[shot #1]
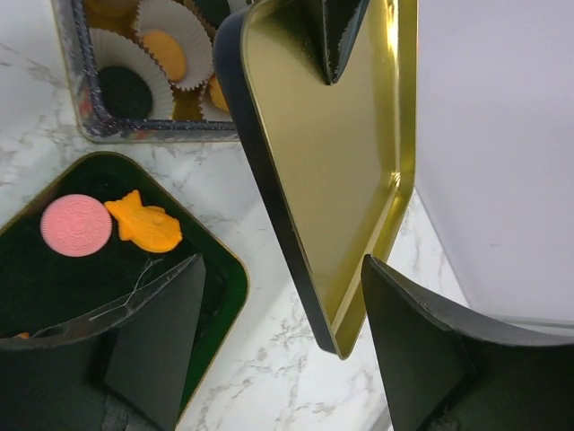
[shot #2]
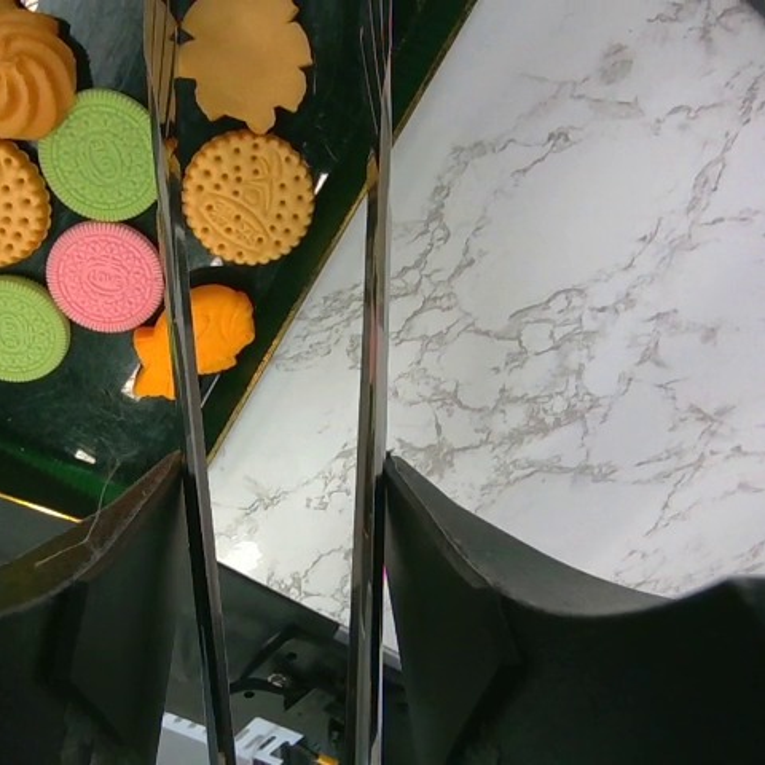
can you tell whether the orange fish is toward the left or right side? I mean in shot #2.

Left.

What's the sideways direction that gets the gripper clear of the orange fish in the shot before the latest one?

Right.

